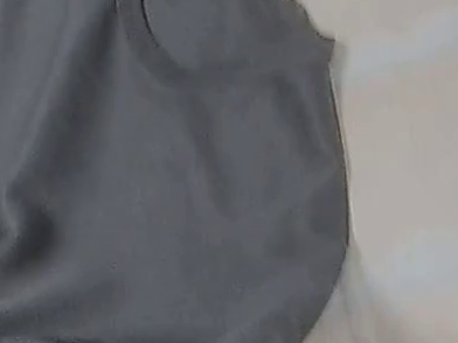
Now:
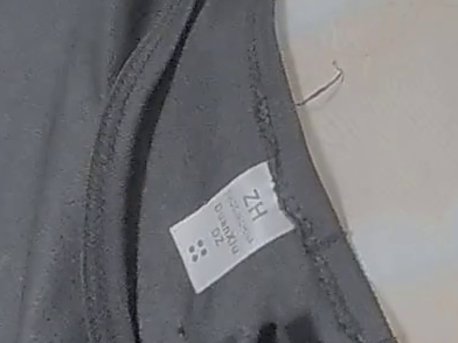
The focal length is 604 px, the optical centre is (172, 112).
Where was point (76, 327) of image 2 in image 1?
[105, 0]
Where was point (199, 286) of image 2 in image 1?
out of view
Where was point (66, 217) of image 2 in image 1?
out of view
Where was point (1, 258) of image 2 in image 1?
out of view
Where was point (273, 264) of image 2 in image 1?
out of view
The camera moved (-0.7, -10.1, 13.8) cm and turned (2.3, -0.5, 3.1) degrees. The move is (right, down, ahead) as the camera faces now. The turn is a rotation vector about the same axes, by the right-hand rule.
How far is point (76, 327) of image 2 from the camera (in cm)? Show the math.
Same point in image 1: (105, 0)
Lens distortion: too large to triangulate
Estimated depth ≈ 16.0 cm
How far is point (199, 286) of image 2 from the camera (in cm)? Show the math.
Same point in image 1: out of view, so can't triangulate
Estimated depth ≈ 14.9 cm
